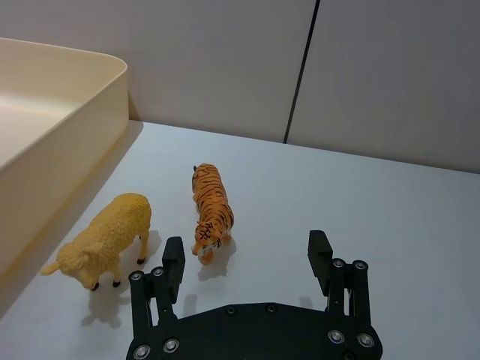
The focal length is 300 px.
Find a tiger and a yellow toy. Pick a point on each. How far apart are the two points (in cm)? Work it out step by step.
Tiger: pixel (211, 205), depth ~ 22.1 cm
Yellow toy: pixel (107, 238), depth ~ 18.7 cm
Difference across the image ~ 6.6 cm
Depth difference = 22.1 - 18.7 = 3.4 cm
Straight-line distance = sqrt(difference across the image**2 + depth difference**2) = sqrt(6.6**2 + 3.4**2) = 7.4 cm
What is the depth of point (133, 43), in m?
0.351
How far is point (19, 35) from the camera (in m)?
0.362
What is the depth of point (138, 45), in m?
0.352
